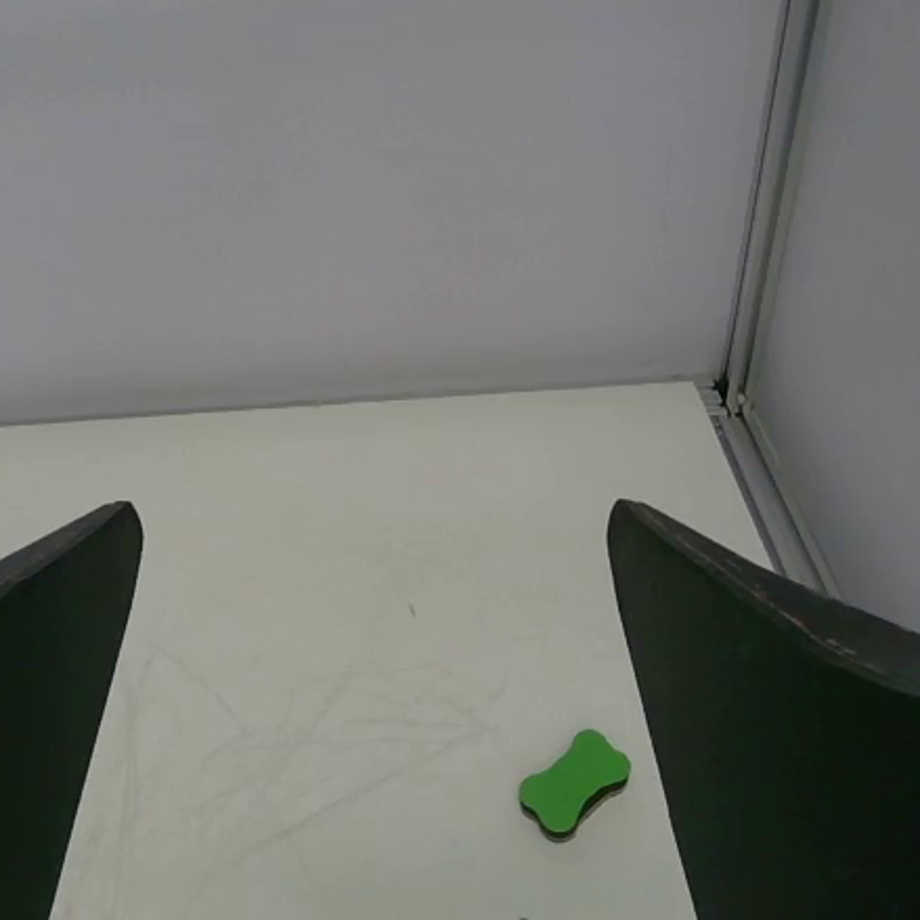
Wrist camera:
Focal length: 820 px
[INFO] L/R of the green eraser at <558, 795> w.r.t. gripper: right
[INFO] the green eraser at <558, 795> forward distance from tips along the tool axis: 67 mm
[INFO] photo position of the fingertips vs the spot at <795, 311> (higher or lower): lower
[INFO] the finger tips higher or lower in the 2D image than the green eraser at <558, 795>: higher
